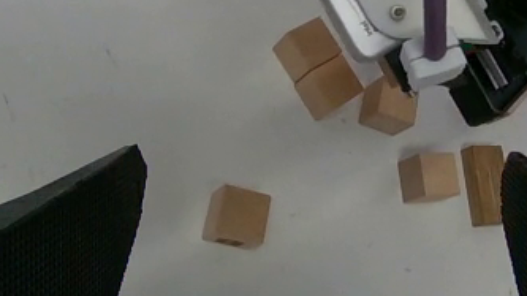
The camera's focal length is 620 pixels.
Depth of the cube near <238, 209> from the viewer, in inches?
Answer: 14.3
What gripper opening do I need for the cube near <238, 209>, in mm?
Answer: 36
